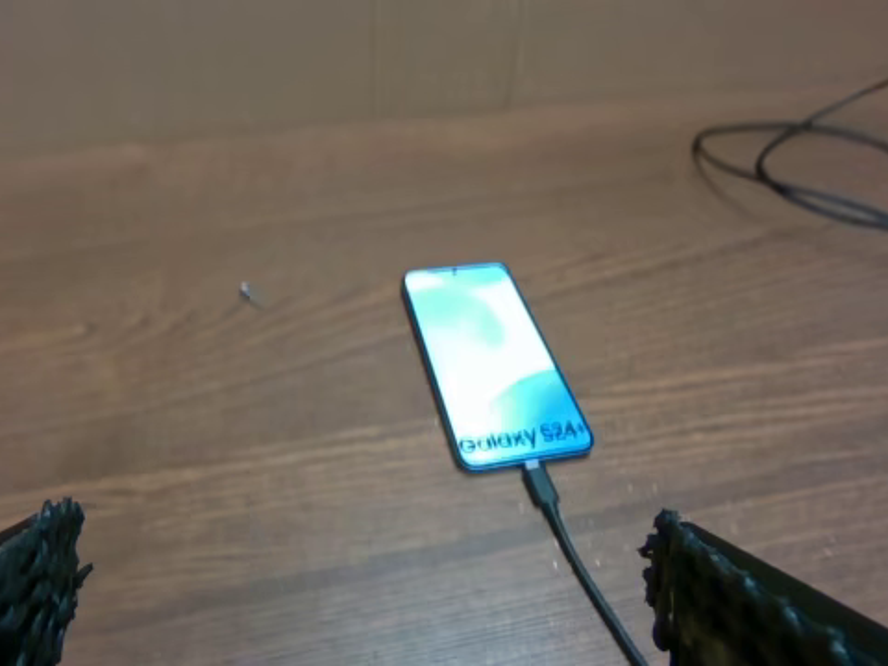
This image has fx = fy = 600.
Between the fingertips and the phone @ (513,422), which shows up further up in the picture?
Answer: the phone @ (513,422)
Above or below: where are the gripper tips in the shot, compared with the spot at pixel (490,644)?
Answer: above
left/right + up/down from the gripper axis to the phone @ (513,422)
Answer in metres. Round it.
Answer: right 0.08 m, down 0.11 m
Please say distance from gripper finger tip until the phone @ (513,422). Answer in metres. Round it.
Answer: 0.24 m
